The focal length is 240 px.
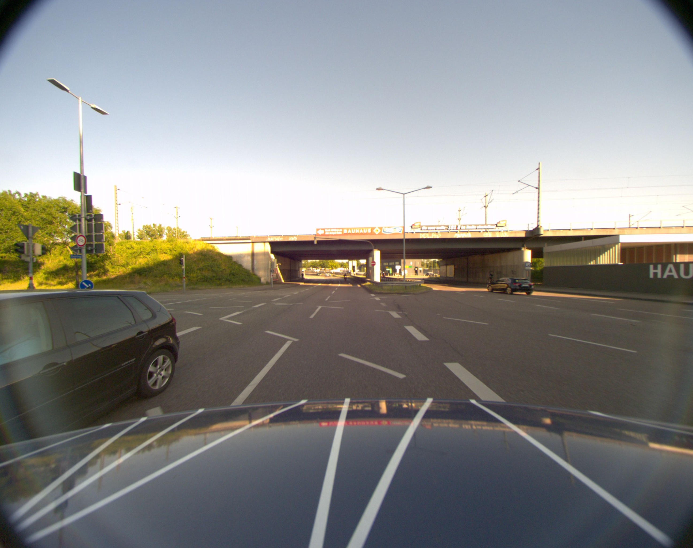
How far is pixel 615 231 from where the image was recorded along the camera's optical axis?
29769 millimetres

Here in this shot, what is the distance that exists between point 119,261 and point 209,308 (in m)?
28.3

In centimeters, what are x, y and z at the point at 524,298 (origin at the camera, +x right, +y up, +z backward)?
(1300, -157, -1794)

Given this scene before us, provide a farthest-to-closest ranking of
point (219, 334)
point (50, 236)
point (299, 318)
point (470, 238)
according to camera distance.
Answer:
point (470, 238), point (50, 236), point (299, 318), point (219, 334)

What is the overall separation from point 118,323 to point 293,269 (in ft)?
166

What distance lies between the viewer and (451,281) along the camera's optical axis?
49466 mm

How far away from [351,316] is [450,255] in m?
42.6

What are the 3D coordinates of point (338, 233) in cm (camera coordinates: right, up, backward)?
(-129, 604, -3388)

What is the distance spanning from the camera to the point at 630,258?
1023 inches

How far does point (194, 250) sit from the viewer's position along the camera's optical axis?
33.0 m

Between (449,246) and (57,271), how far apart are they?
49661 mm

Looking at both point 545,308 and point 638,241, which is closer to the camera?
point 545,308

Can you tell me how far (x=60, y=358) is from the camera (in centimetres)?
224

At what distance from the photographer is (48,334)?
86.6 inches

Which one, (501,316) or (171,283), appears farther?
(171,283)

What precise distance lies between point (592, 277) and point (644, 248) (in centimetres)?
680

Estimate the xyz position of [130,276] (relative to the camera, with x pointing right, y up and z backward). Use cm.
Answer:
(-2513, 2, -2815)

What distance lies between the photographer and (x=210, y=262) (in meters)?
31.4

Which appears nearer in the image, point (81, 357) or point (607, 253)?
point (81, 357)

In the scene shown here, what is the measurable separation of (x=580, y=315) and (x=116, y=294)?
3082 cm

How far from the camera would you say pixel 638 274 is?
20.0m

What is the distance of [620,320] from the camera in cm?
909

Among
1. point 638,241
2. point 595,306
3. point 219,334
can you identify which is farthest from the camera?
point 638,241
